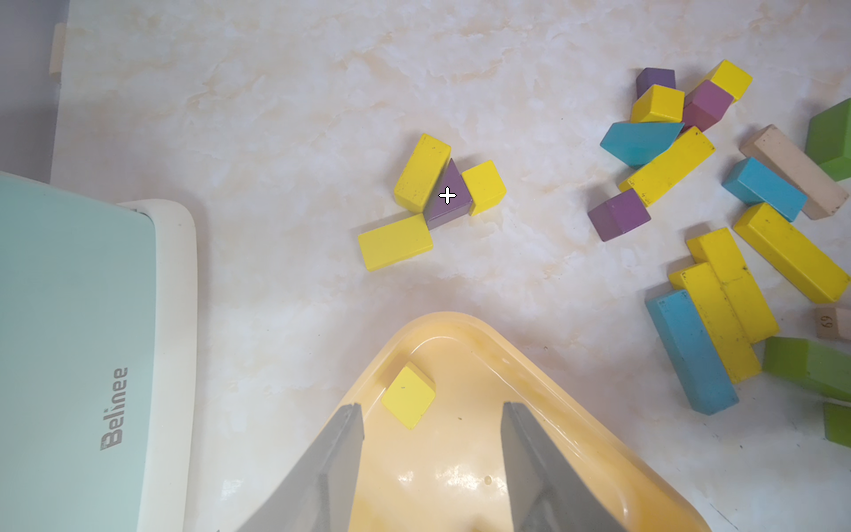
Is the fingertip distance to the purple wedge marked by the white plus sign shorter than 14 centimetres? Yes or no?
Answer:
no
